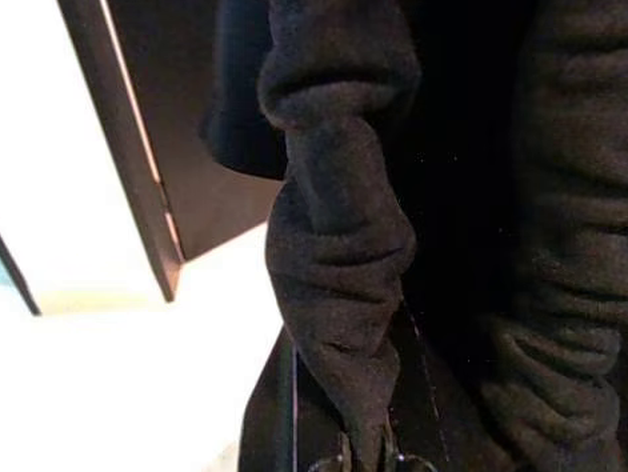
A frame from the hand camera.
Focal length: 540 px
Q1. How far are point 394,435 and point 43,270 from each other in centimetres?
A1. ~108.5 cm

Q2. How far are point 135,439 and point 134,439 from each other in centimetres?
A2. ~0.2 cm

Q3. How far are point 316,411 and point 378,462 from each other in centimetres?
A3. ~0.9 cm

